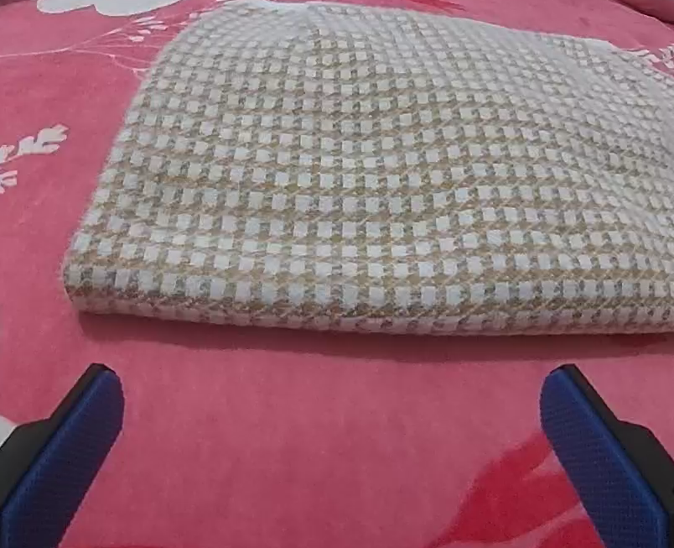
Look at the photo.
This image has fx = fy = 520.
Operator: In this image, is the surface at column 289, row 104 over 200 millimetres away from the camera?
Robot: yes
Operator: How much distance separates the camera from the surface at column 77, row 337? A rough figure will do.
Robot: The camera is 229 millimetres from the surface at column 77, row 337.
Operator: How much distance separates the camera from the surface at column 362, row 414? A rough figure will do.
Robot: The depth is 225 millimetres.
